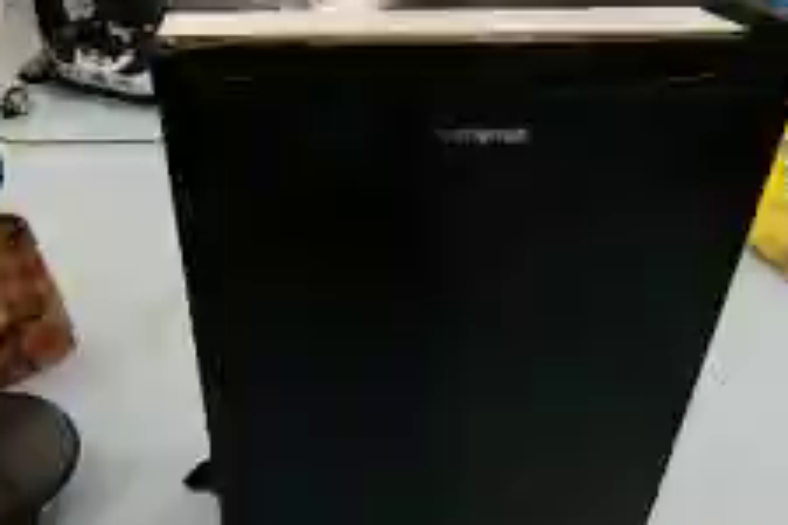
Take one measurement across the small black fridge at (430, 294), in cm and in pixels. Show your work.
True size ≈ 44.8 cm
Opposite edges: (187, 294), (726, 294)
Size in pixels = 726 - 187 = 539 px
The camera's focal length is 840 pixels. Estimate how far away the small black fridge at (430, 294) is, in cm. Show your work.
Depth = focal length * true size / size in pixels = 840 * 44.8 / 539 = 69.8 cm
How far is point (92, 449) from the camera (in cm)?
137.8
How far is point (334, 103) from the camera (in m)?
0.589
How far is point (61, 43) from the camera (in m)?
2.544
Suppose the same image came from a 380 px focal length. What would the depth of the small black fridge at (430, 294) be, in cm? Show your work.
Depth = focal length * true size / size in pixels = 380 * 44.8 / 539 = 31.6 cm
